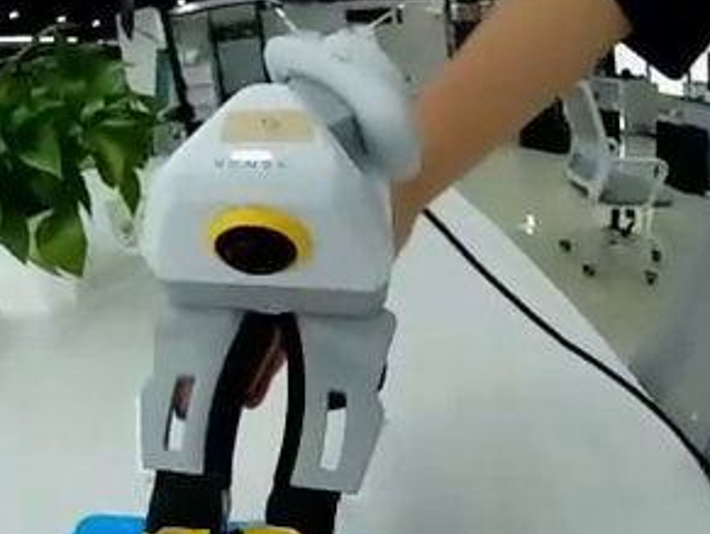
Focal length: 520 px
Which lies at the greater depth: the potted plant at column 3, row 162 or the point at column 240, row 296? the potted plant at column 3, row 162
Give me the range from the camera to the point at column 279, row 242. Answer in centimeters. approximately 14 centimeters
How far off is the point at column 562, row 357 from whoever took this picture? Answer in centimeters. approximately 42 centimeters
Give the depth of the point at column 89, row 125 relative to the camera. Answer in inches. approximately 19 inches
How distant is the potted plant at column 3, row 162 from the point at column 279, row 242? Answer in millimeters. approximately 442 millimeters
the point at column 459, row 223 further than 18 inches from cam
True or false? true
